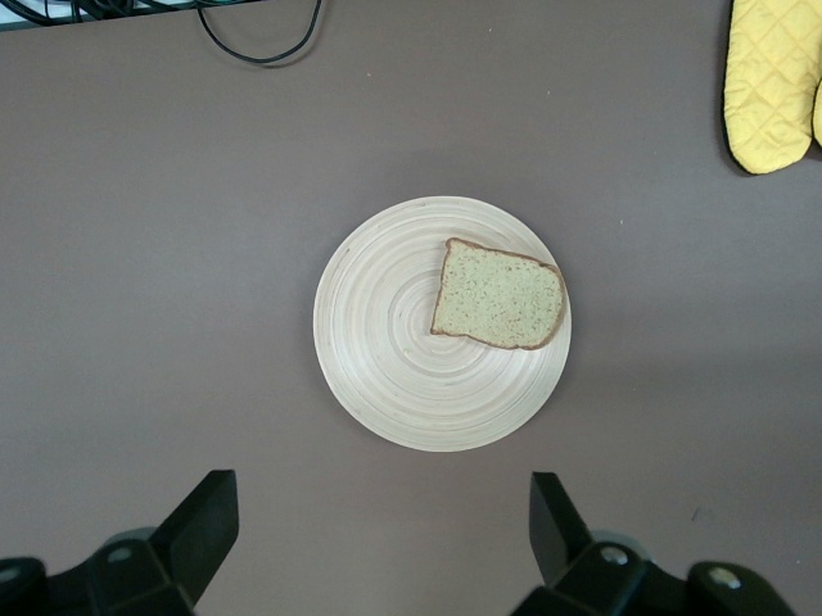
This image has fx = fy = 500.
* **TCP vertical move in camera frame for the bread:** up
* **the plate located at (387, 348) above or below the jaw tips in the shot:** above
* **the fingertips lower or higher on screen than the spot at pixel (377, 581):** higher
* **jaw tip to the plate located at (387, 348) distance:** 0.446 metres
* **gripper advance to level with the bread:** 0.411 metres
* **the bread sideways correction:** right 0.107 metres
